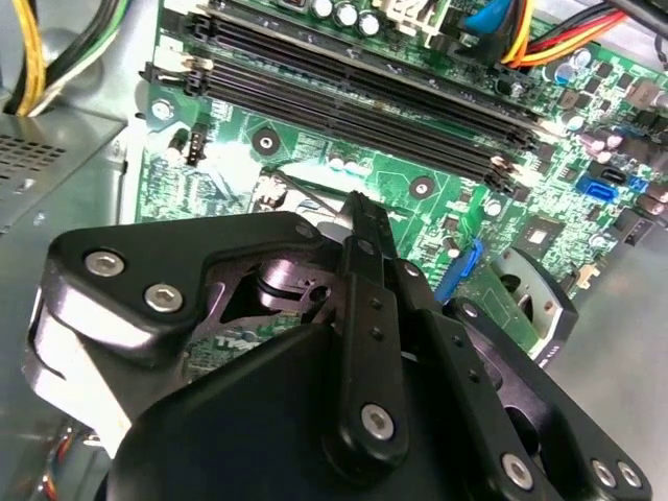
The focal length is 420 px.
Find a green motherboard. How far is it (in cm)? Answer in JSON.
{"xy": [261, 156], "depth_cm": 18.1}
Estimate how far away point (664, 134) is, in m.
0.183
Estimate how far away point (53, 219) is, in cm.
12.8
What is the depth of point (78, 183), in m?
0.141
